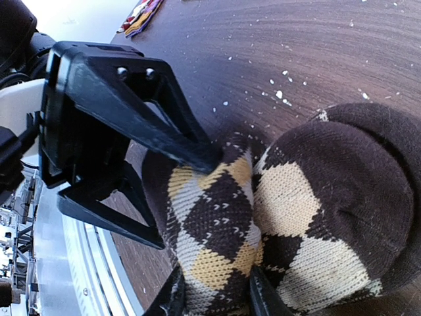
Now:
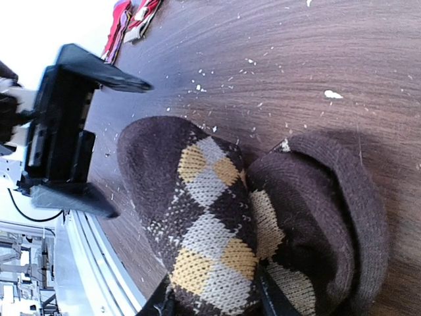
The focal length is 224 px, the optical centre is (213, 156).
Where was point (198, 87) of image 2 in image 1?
[277, 96]
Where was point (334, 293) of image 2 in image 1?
on the gripper
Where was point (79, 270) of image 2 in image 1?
[65, 232]
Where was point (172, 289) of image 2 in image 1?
on the gripper
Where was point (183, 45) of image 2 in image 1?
[259, 26]
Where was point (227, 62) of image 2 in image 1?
[328, 82]
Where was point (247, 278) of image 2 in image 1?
moved
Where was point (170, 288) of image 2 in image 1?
on the gripper
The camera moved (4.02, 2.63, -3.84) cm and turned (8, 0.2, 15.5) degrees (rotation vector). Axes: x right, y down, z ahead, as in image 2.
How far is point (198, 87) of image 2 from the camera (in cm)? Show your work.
Match in image 1: (277, 96)
Lens distortion: small
With the camera's turn undone = (277, 96) rotated by (-8, -0.2, -15.5) degrees = (261, 114)
Parallax in x = 261 - 198 = 63 px
Pixels from centre = 261 - 213 = 48 px
Depth = (focal length * move right - pixels from centre * move ahead) / parallax = (224 * 4.02 - 48 * (-3.84)) / 63 = (900.48 - (-184.32)) / 63 = 1084.8 / 63 = 17.2 cm
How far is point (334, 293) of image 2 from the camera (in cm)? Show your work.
Match in image 1: it moves with the camera, so can't triangulate
Depth by eye ≈ 6.3 cm
